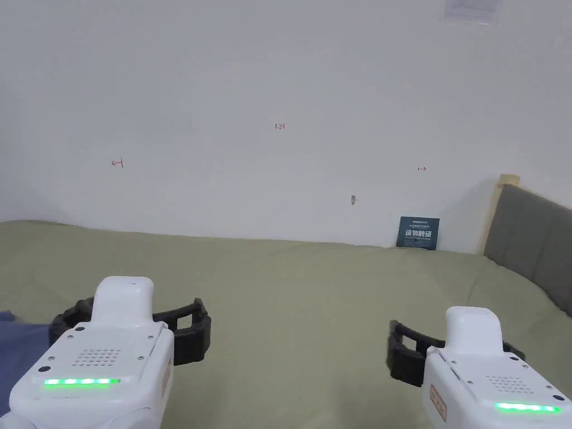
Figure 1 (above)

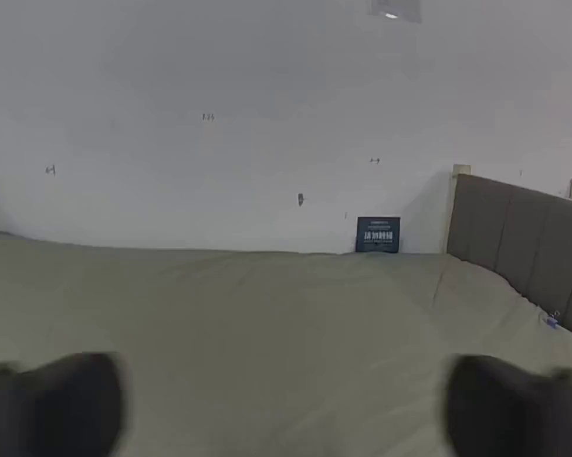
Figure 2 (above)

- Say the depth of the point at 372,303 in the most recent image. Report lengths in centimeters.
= 79.8
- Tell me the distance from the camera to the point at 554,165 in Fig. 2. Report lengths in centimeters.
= 127.1
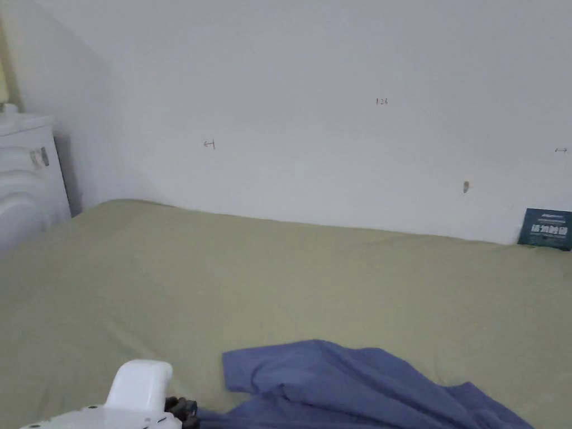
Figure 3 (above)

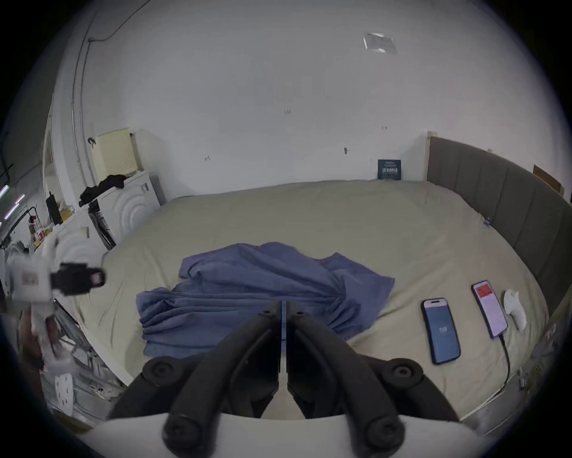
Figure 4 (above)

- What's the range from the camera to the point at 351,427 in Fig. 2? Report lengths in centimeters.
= 43.3
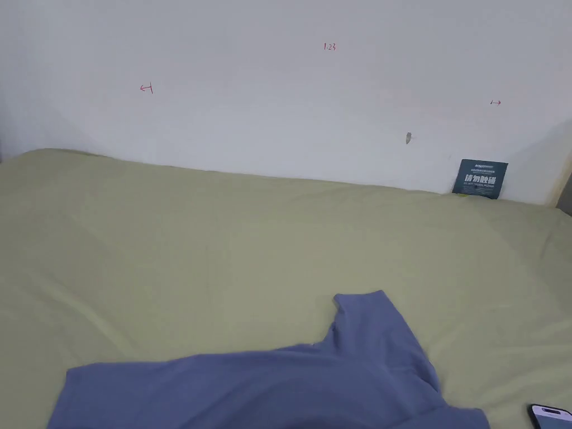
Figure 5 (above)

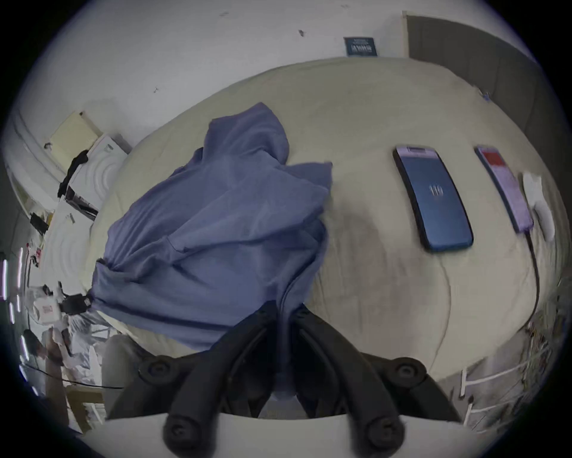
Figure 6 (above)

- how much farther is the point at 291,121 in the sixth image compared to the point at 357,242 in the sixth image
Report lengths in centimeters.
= 11.9
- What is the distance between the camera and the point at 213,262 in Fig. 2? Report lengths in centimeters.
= 103.2
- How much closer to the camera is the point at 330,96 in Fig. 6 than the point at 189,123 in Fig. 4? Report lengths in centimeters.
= 68.2
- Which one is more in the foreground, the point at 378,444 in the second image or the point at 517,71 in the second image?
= point at 378,444 in the second image
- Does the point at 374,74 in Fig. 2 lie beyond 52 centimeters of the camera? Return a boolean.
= True
